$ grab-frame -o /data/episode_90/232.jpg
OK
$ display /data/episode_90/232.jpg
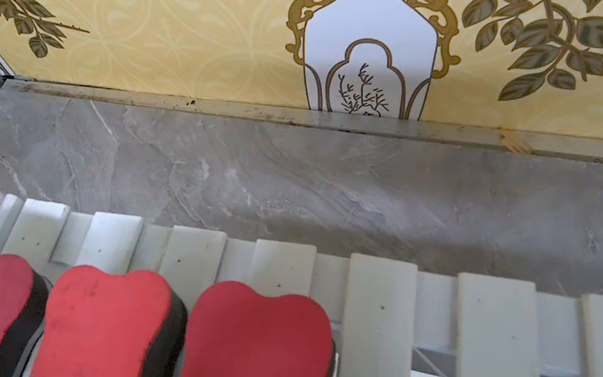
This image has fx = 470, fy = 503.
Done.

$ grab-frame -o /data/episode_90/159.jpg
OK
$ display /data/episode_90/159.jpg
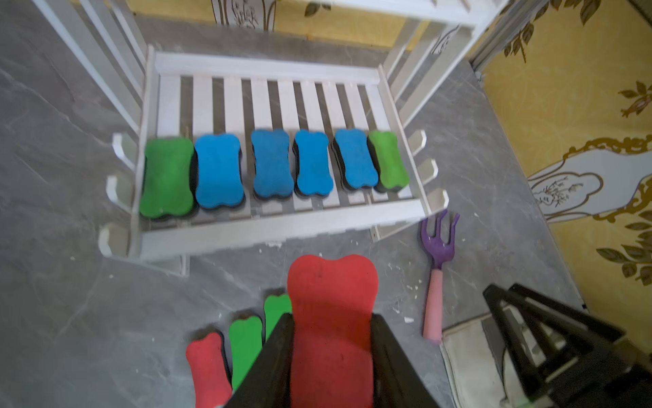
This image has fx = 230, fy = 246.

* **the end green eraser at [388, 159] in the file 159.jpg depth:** 261mm.
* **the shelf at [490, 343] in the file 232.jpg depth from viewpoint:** 135mm.
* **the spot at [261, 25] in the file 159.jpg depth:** 516mm.
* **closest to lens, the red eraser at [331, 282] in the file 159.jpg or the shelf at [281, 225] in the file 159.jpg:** The red eraser.
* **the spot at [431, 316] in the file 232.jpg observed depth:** 141mm.
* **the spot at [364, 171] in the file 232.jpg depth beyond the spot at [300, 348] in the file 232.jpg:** 376mm.
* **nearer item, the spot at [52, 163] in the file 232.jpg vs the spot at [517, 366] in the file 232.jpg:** The spot at [517, 366] in the file 232.jpg.
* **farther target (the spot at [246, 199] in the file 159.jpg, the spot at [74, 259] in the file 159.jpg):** The spot at [74, 259] in the file 159.jpg.
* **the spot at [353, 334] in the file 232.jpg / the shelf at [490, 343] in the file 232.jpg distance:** 35mm.
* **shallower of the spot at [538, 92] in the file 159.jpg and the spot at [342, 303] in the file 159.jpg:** The spot at [342, 303] in the file 159.jpg.
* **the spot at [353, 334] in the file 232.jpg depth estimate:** 137mm.
